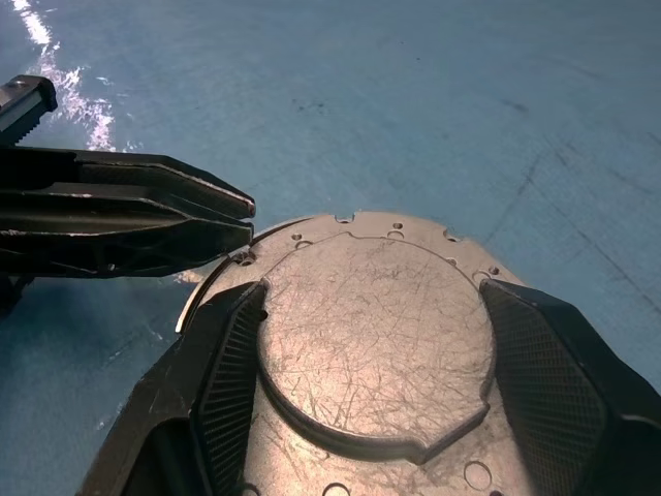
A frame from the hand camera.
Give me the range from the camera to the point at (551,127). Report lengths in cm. The point at (551,127) sits 21.6 cm from the camera.
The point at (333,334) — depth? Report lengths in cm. The camera sees the point at (333,334) at a depth of 9.4 cm.
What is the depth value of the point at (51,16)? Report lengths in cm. From the viewpoint of this photo, the point at (51,16) is 27.9 cm away.
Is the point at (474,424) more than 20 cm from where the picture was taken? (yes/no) No
